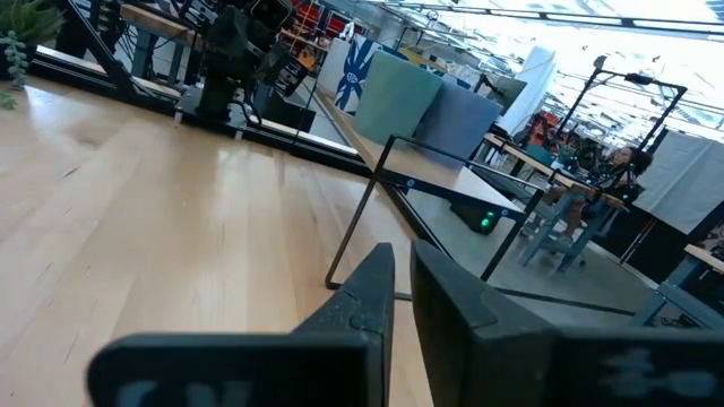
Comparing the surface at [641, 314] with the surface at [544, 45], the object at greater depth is the surface at [544, 45].
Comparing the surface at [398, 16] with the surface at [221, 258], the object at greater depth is the surface at [398, 16].
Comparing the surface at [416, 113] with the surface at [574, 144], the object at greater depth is the surface at [574, 144].
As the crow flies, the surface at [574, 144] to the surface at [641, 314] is 169 cm.
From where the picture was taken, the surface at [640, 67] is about 385 cm away.
